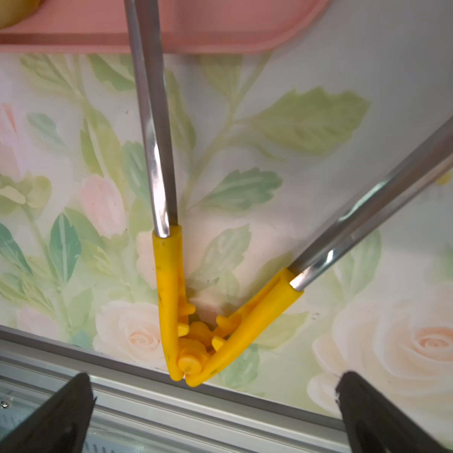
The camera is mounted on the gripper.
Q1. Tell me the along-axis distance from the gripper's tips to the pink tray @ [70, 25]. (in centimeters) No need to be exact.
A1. 9cm.

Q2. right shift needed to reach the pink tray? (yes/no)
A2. No.

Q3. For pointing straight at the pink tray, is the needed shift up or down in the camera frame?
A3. Up.

